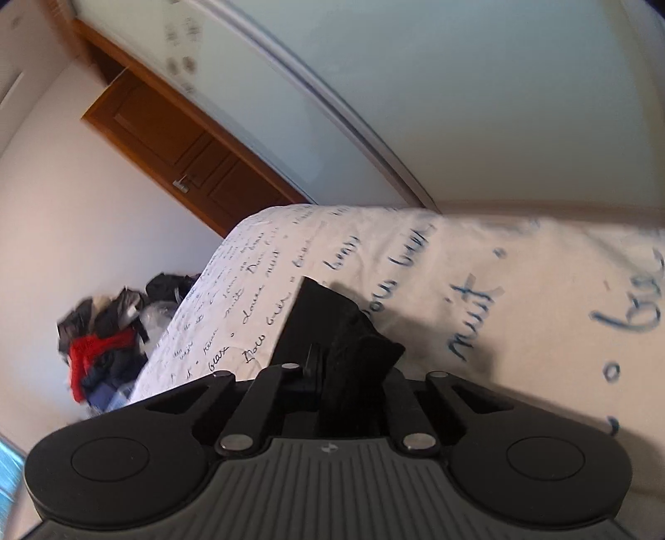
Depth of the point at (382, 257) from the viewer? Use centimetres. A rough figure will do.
17 cm
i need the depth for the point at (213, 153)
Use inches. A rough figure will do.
86 in
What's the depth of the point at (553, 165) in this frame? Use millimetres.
419 mm
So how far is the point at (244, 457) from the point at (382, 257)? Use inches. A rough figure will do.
5 in
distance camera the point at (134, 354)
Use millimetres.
1669 mm
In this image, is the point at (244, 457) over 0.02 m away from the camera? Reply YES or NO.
YES
